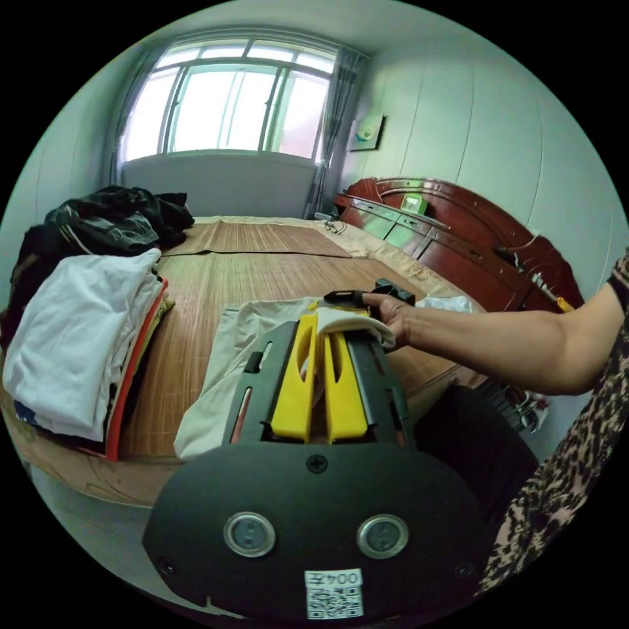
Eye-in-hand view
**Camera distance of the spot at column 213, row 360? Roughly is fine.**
328 millimetres

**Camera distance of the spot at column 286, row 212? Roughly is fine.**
2296 millimetres

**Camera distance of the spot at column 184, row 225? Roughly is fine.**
903 millimetres

